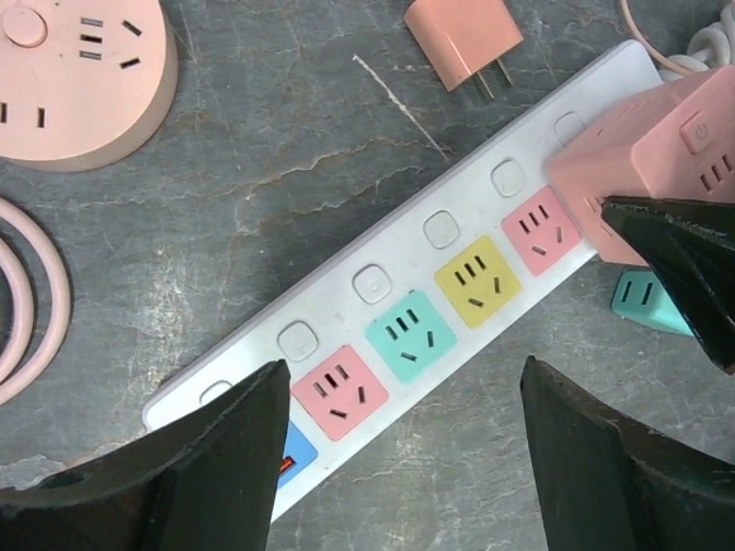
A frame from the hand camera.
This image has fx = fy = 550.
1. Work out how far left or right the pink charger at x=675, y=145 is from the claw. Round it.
right 0.10 m
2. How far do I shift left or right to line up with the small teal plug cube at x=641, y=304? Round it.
right 0.12 m
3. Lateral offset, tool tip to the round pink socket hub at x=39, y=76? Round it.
left 0.14 m
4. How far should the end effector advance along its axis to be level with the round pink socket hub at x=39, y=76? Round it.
0.12 m
